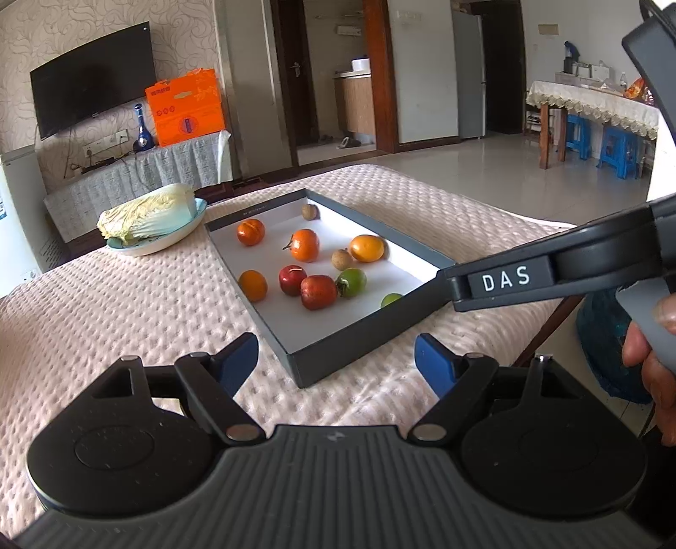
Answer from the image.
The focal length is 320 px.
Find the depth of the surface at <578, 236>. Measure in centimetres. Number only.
7.5
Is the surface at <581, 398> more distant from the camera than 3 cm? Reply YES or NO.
YES
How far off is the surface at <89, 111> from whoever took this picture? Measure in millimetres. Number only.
1403
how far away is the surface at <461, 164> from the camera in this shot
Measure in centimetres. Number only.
241.9
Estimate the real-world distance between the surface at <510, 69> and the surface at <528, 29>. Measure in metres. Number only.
0.724
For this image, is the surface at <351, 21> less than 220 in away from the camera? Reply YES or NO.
YES
